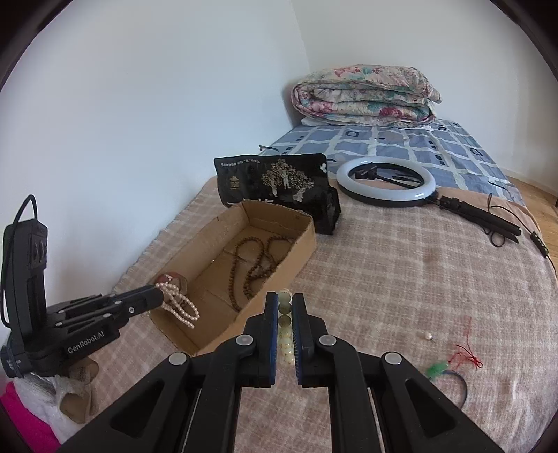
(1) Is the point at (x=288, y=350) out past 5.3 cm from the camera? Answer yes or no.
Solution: yes
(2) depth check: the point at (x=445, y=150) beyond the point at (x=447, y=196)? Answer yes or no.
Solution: yes
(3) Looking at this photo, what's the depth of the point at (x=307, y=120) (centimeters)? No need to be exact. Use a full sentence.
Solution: The point at (x=307, y=120) is at a depth of 100 cm.
